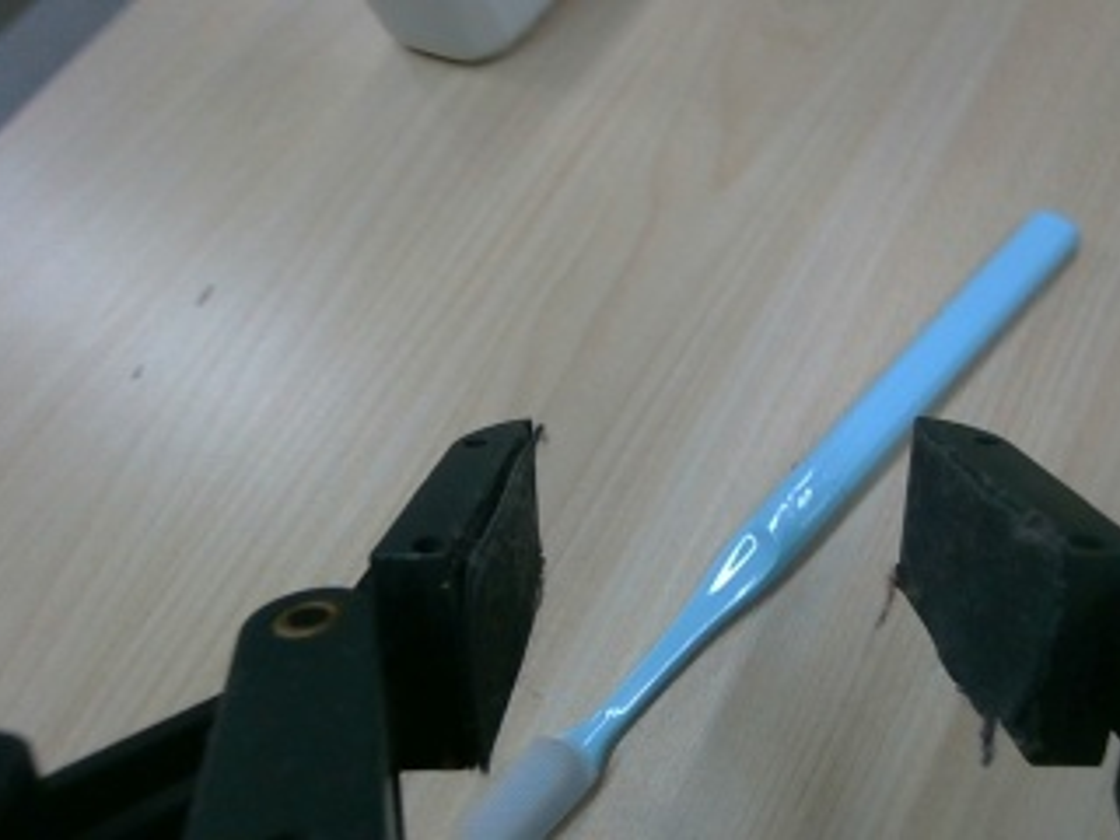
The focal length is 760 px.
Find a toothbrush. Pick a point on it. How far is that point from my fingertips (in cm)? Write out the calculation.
Where the fingertips would meet: at (729, 470), depth: about 11.4 cm
Toothbrush: at (537, 792), depth: about 15.6 cm
Forward = object depth - fingertip depth = 15.6 - 11.4 = 4.2 cm
Right of the fingertips: about -3.6 cm
Down from the fingertips: about 6.9 cm
Distance = sqrt(forward^2 + right^2 + down^2) = sqrt(4.2^2 + (-3.6)^2 + 6.9^2) = 8.8 cm
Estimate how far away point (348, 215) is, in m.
0.253
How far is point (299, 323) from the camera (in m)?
0.236
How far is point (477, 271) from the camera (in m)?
0.226
